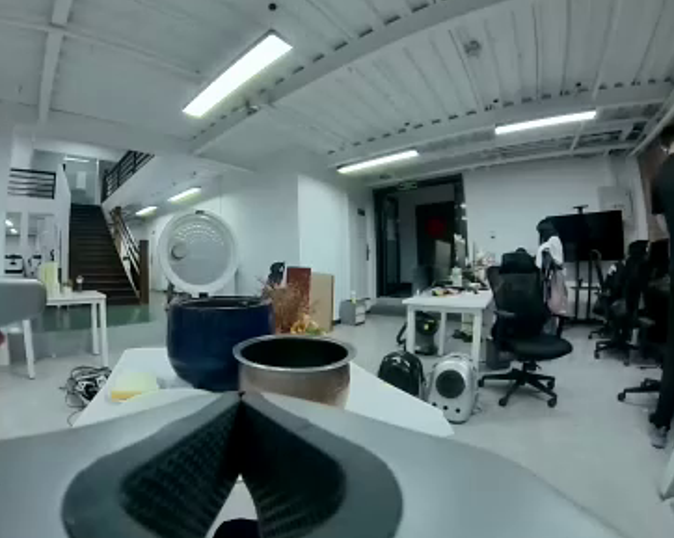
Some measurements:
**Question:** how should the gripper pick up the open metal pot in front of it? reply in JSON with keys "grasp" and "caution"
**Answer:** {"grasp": "pinch the rim with one finger inside and one outside, then lift straight up", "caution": "keep it level in case there's something inside, and don't knock the dark blue container beside it"}

**Question:** How much distance separates the camera from the point at [170, 40]?
**Answer:** About 1.54 m

**Question:** How far off is the point at [244, 207] from whoever took this picture?
**Answer:** About 4.46 m

**Question:** For my depth test, please say which of the point at [215, 339] and the point at [438, 157] is the farther object.
**Answer:** The point at [438, 157]

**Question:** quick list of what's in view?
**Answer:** A metal pot, a dark blue container, white tables, a round white device, black office chairs, a black backpack, cables, a staircase, a dark screen and part of a person at the right edge.

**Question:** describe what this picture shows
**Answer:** A wrist or gripper camera view of an open metal pot and a dark blue container on a white table, in a bright office with desks, office chairs and a staircase in the background.

